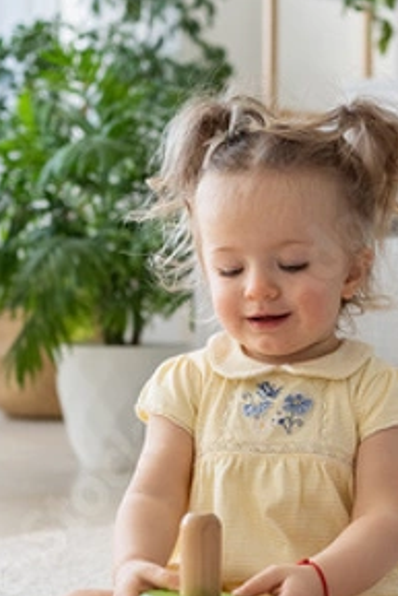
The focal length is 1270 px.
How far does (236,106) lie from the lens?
1057 millimetres

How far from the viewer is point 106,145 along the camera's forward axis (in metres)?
2.45

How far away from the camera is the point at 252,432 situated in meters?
1.01

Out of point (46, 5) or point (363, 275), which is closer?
point (363, 275)

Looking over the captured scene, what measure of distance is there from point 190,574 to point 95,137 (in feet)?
5.83

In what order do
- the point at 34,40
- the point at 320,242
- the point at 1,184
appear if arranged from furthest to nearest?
the point at 34,40, the point at 1,184, the point at 320,242

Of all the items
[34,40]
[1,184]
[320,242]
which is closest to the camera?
[320,242]

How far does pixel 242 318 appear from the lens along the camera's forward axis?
994mm

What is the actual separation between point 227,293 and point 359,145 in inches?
6.3

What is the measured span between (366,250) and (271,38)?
2636mm

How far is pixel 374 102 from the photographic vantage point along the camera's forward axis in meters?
1.08

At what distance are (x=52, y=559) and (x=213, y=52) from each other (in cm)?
254

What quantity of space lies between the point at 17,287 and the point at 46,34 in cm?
130

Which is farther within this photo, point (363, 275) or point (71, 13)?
point (71, 13)

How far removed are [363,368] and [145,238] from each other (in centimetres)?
141

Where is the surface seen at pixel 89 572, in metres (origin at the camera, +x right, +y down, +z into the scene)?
(-0.13, 0.33, 1.51)

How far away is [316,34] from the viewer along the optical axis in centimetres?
401

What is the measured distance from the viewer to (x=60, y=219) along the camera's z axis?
2.60 meters

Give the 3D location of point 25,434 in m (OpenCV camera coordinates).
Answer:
(-0.44, 0.34, 3.20)

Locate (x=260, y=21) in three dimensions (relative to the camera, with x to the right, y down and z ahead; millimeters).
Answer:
(205, -906, 4230)

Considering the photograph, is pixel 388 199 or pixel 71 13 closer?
pixel 388 199

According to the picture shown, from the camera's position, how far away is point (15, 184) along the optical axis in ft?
8.65

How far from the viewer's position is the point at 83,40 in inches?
152
